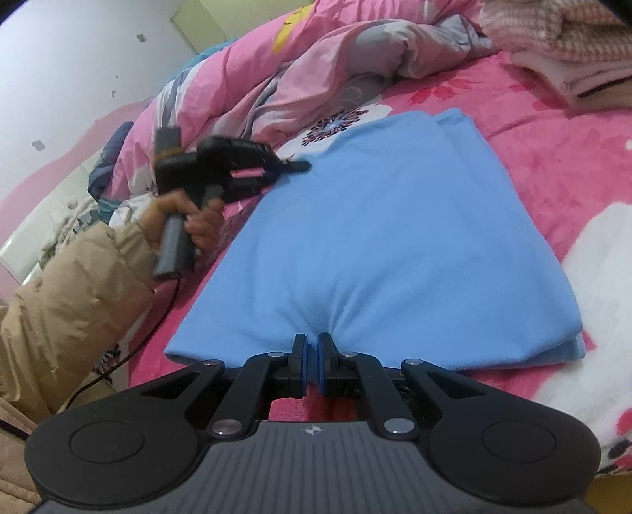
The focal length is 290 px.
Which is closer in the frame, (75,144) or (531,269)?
(531,269)

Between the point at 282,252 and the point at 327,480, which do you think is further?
the point at 282,252

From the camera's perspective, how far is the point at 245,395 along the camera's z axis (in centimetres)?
7.2

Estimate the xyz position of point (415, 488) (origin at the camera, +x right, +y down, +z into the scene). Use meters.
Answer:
(0.019, 0.039, 0.040)

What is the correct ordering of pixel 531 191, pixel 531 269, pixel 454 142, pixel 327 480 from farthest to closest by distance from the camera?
pixel 454 142, pixel 531 191, pixel 531 269, pixel 327 480

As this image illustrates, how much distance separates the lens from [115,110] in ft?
4.350

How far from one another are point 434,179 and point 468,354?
134 millimetres

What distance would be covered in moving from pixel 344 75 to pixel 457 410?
23.62 inches

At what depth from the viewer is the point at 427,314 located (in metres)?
0.127

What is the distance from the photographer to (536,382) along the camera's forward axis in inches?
3.40

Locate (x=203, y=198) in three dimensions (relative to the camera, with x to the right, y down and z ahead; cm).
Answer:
(-13.4, -8.8, 33.9)

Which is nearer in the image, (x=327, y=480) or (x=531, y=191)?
(x=327, y=480)

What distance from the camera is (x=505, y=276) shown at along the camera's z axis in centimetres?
11.1

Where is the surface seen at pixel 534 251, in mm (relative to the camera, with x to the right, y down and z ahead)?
(101, -9, 107)

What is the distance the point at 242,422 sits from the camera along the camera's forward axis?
6.1cm

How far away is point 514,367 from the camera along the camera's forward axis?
9.2 centimetres

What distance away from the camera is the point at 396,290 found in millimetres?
145

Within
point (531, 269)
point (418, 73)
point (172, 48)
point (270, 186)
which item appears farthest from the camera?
point (172, 48)

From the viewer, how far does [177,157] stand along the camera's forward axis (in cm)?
30.4

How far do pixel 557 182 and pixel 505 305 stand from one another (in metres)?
0.127

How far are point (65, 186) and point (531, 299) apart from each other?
5.411ft

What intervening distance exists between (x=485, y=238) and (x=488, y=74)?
454mm
